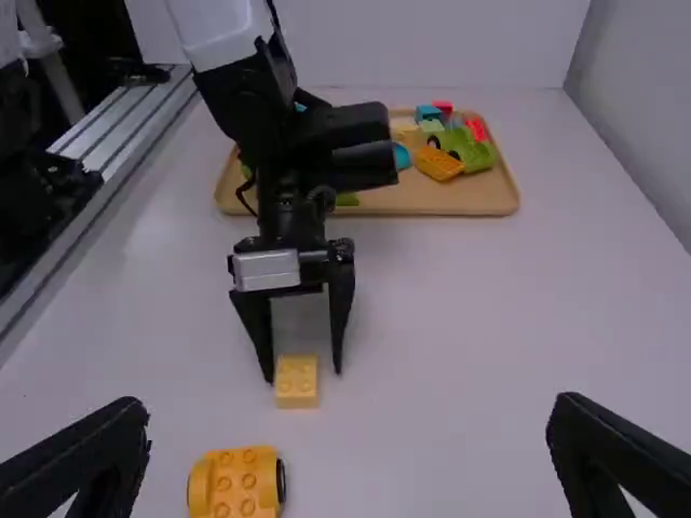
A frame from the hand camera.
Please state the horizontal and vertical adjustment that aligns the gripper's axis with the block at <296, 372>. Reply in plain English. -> It's 1.6 in left and 5.9 in down in the gripper's frame.
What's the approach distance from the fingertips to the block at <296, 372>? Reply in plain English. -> 7.6 in ahead.
